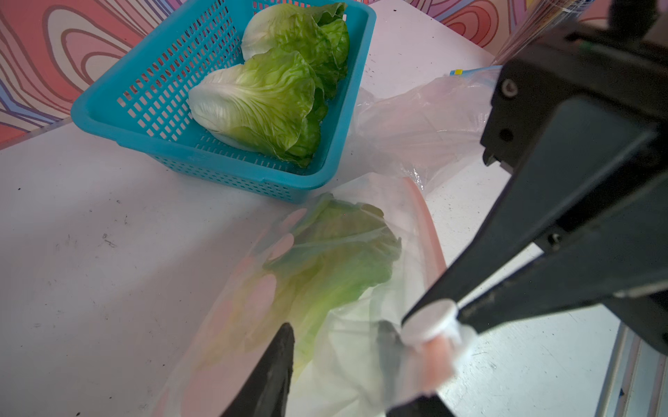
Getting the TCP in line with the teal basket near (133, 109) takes 233 millimetres to the left and 59 millimetres up.
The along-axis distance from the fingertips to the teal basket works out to 225 millimetres.
